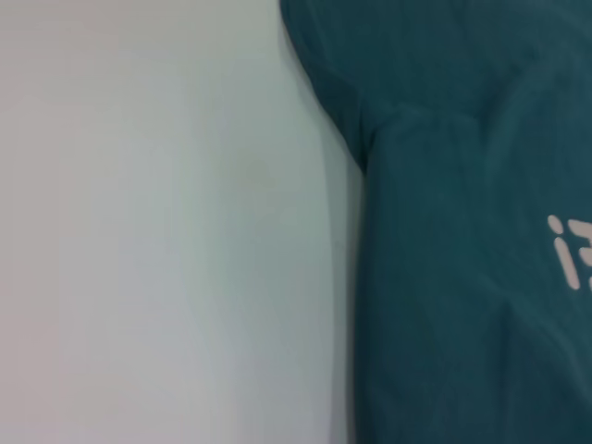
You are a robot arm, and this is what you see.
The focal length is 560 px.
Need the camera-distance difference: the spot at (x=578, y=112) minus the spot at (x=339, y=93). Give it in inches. 5.6 inches
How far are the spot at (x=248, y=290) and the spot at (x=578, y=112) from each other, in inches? 13.6 inches
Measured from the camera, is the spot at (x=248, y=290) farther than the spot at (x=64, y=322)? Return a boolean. true
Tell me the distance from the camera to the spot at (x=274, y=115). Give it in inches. 11.3 inches
